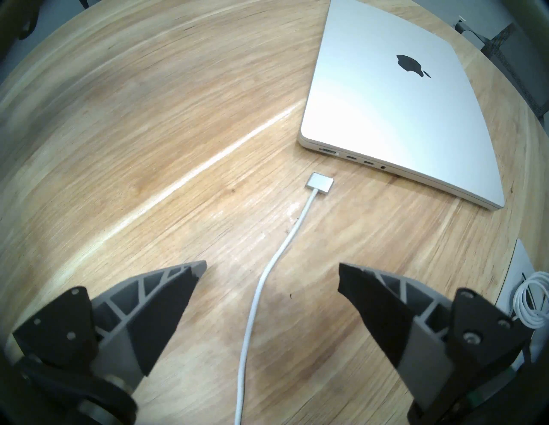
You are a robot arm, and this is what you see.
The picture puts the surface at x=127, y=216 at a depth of 14 centimetres.
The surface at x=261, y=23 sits 23 centimetres from the camera.
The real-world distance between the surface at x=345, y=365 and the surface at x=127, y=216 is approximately 18 centimetres.
